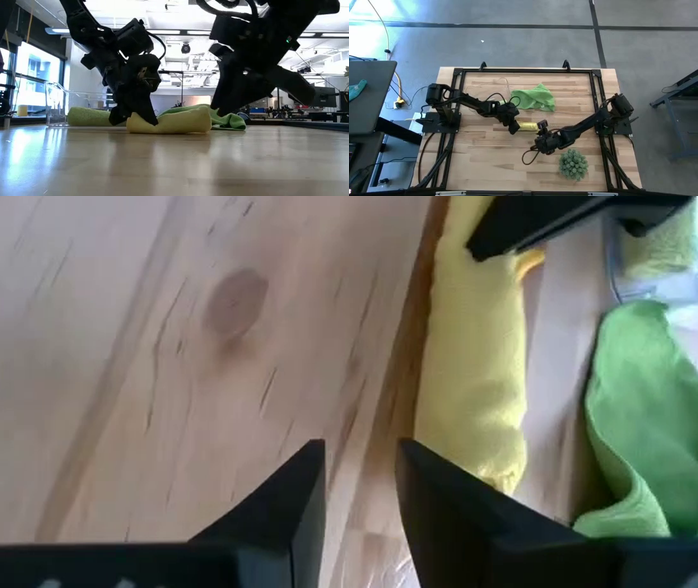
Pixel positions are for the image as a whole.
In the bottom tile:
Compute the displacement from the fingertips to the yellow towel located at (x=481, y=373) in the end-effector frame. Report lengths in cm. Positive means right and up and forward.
[5.0, 0.4, 5.7]
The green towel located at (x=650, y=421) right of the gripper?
Yep
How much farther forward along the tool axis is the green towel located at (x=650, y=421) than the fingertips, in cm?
14.7
